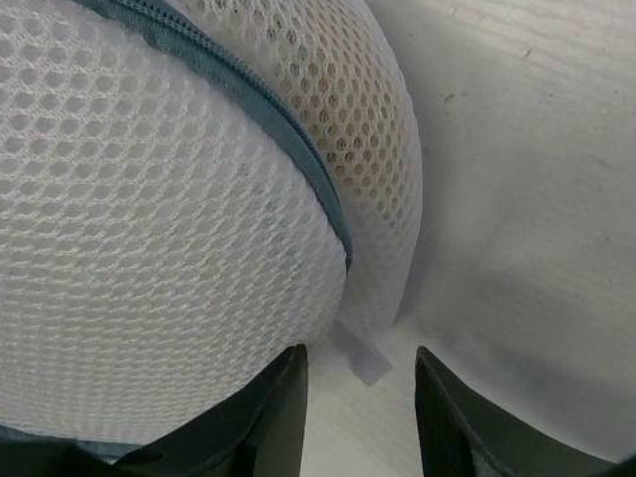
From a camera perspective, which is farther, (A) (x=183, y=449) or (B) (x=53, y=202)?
(B) (x=53, y=202)

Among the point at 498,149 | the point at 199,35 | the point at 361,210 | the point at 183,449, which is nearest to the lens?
the point at 183,449

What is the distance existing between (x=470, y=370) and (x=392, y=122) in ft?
0.290

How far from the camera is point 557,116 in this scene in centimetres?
14.8

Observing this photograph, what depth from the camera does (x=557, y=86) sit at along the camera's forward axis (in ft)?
0.482

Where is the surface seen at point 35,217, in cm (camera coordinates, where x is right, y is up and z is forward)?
(-5.5, 0.4, 10.8)

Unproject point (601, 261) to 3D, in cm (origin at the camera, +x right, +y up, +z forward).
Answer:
(8.0, -0.6, 14.3)

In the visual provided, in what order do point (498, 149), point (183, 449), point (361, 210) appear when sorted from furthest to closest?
point (498, 149) > point (361, 210) > point (183, 449)

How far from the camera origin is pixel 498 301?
165 mm

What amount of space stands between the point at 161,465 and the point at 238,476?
1.0cm

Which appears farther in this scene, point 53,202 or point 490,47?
point 490,47

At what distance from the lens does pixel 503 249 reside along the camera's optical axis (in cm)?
16.2

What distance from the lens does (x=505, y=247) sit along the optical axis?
162 mm

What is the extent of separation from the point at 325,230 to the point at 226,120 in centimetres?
3.4

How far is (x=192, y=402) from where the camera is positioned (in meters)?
0.151

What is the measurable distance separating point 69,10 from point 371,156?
71 millimetres

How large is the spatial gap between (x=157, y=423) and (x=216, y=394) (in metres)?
0.022

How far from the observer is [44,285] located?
0.390 feet

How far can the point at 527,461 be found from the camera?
0.214ft

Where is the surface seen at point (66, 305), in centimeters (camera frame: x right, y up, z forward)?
(-5.7, -1.5, 12.3)

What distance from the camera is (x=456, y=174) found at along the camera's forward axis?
6.70 inches

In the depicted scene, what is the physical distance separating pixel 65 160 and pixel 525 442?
9.4 centimetres

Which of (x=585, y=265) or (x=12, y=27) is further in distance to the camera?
(x=585, y=265)
